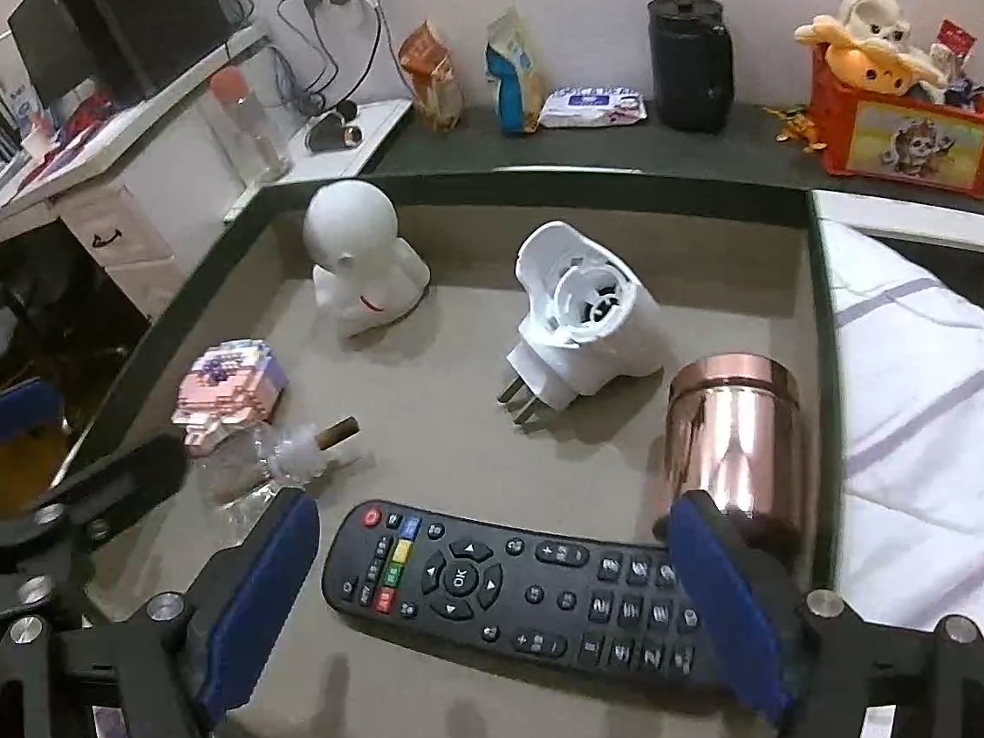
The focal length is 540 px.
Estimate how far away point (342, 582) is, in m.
0.174
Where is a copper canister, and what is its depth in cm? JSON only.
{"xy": [732, 440], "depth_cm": 14.0}
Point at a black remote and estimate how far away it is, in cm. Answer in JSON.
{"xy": [536, 587], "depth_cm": 15.4}
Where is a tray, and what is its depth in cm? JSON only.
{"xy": [812, 311], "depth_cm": 16.4}
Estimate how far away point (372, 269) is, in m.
0.236
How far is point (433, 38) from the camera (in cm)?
92.9
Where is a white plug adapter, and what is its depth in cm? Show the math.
Position in the image: (578, 317)
Opposite edges: (531, 233), (595, 395)
Span in pixels = √((595 − 531)² + (395 − 233)²) = 174 px
Actual span ≈ 6.3 cm
Distance from the camera = focal length × actual span / span in pixels = 540 × 6.3 / 174 = 19.6 cm
